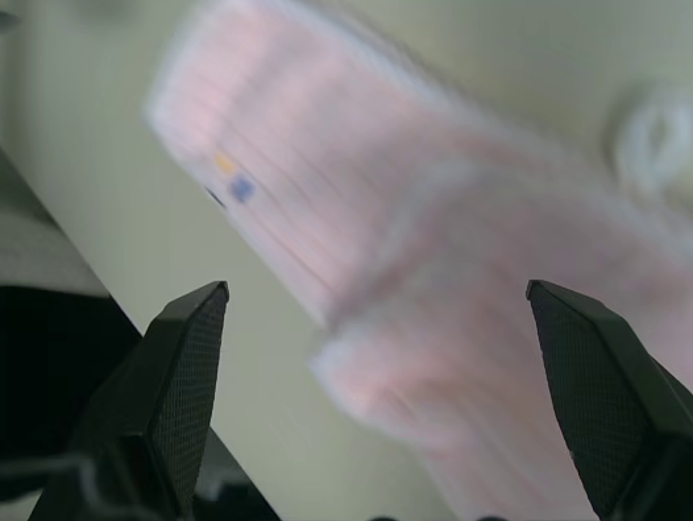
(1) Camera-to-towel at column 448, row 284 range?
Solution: Somewhere near 22.0 centimetres.
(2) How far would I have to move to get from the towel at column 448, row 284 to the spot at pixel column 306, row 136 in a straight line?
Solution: 10.1 centimetres
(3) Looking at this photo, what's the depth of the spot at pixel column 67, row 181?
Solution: It's about 41.0 centimetres away.
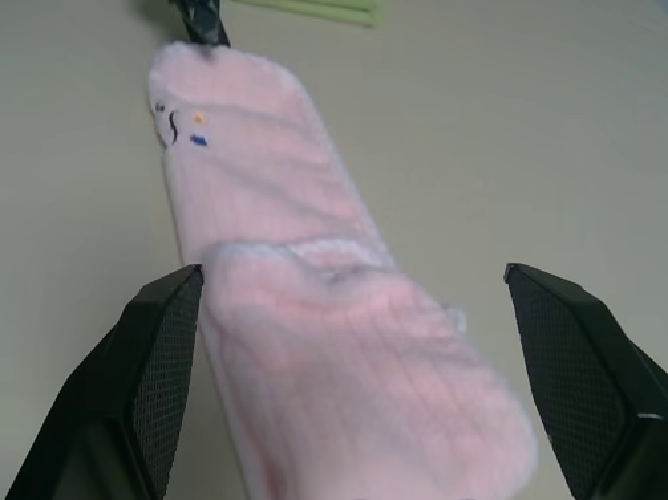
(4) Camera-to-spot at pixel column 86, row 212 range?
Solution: Somewhere near 27.0 centimetres.
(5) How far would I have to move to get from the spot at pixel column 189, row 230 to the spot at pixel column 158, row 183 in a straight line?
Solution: 3.9 centimetres
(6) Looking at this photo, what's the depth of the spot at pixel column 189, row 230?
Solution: It's about 28.2 centimetres away.
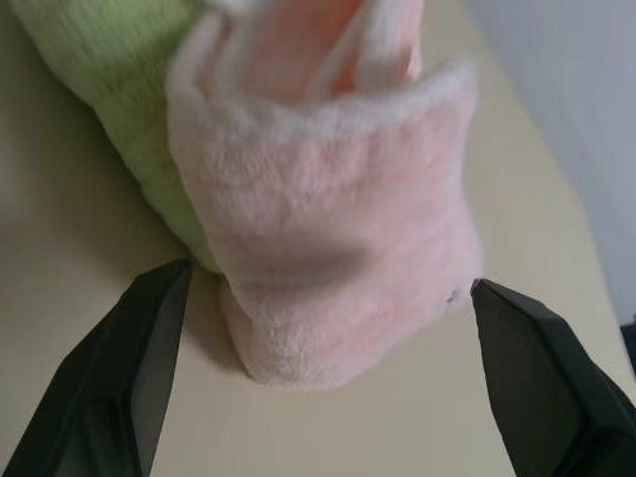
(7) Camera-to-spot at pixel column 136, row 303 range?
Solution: Somewhere near 9.5 centimetres.
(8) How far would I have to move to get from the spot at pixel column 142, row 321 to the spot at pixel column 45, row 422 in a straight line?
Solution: 2.5 centimetres
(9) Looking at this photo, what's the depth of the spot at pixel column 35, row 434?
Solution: It's about 6.6 centimetres away.
